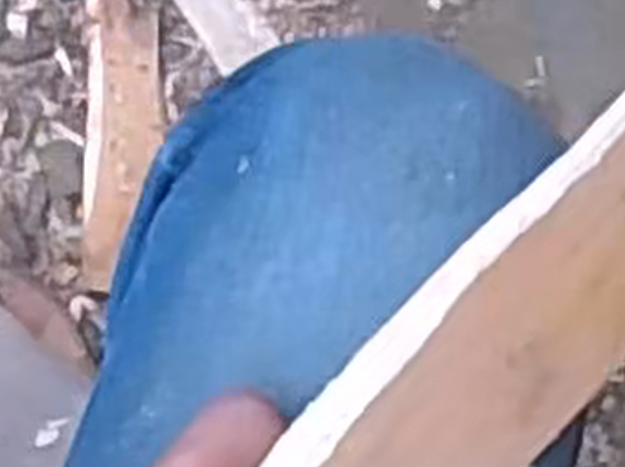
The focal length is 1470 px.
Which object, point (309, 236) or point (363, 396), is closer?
point (363, 396)

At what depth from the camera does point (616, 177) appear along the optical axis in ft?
1.106

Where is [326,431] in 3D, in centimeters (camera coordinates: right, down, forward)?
(0.3, 4.3, 31.8)

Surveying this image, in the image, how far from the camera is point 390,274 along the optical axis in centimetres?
34.5

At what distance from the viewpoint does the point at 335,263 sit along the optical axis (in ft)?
1.146

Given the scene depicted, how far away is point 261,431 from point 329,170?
2.81 inches

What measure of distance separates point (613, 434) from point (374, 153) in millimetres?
638

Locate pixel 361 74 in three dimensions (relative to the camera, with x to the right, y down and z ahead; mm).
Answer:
(12, -41, 375)

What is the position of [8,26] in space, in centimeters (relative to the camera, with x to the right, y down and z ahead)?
(-23.0, -15.6, 110.9)

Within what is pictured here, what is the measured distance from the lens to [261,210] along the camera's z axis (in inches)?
14.33

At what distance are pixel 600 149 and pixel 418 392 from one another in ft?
0.225

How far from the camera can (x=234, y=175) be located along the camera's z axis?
37.3 cm

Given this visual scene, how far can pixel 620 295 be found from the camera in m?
0.349

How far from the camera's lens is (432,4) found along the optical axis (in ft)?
3.466

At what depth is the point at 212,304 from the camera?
0.364 meters

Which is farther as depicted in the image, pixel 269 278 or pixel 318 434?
pixel 269 278

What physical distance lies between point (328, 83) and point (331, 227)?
1.76 inches

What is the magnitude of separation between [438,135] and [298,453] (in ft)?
0.288

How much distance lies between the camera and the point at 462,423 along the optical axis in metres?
0.337
